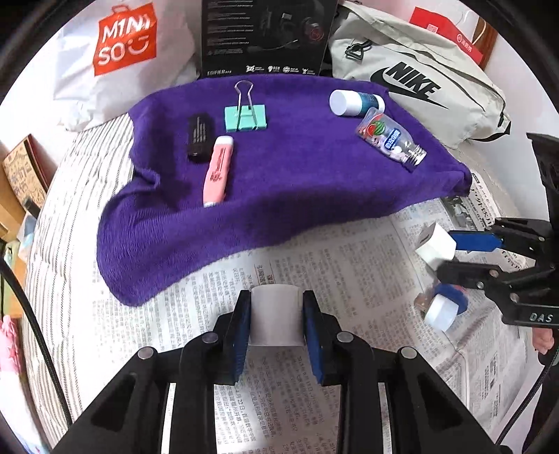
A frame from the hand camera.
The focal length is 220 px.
Query: Measure the straight-line distance from the white block located at (274, 319) to the surface at (186, 158). Use centimetres. A rough figure will do. Write numbers in words.
Result: Sixteen centimetres
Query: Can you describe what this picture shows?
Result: A black gripper holds a small white object over a newspaper-covered table, with another gripper at the right and a purple cloth with small items lying on it behind.
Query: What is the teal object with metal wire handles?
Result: a binder clip
Query: Work out how far the surface at (186, 111) is from the camera's viewpoint. Use centimetres. A rough figure will do. Write numbers in words.
Result: Twenty centimetres
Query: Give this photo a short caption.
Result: Robot grippers at a cluttered table
